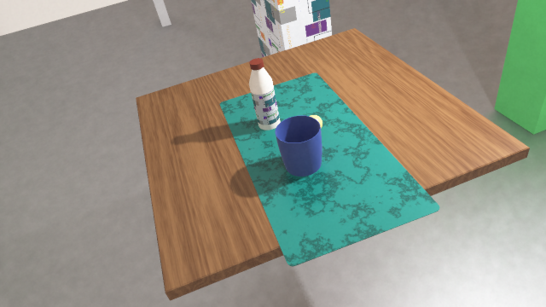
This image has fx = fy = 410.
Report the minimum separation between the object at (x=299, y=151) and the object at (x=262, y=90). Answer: 11 centimeters
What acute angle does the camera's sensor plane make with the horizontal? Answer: 51 degrees
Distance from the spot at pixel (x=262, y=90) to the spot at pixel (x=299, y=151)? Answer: 20 centimeters
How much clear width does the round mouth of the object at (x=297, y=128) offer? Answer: 9 centimeters
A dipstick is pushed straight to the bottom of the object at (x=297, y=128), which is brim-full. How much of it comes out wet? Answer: 9 centimeters
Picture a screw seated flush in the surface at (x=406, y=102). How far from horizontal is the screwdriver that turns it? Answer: 90 degrees
